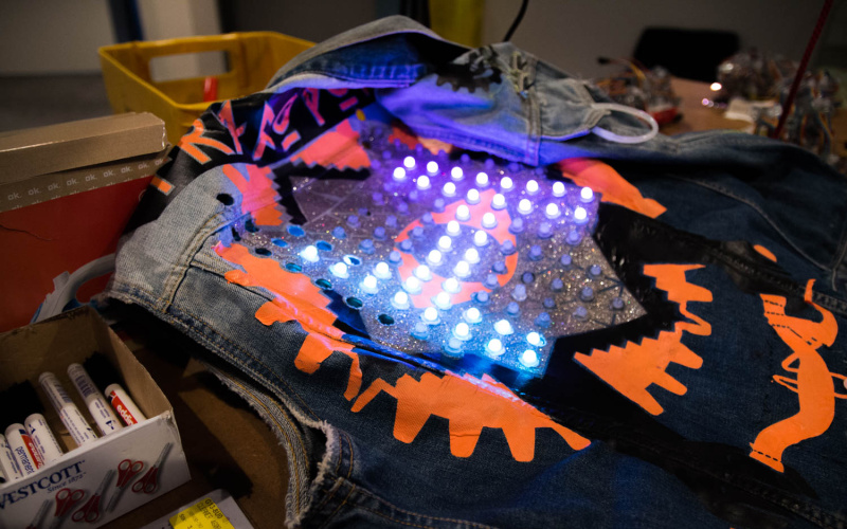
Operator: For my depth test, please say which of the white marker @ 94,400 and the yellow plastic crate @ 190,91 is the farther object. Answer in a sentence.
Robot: The yellow plastic crate is further away.
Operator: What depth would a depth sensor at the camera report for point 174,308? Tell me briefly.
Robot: Roughly 19.8in from the viewpoint.
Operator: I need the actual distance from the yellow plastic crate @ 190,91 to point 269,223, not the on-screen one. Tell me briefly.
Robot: roughly 19.0in
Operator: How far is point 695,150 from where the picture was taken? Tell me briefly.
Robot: 28.7in or so.
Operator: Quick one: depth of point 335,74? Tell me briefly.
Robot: Roughly 25.2in from the viewpoint.
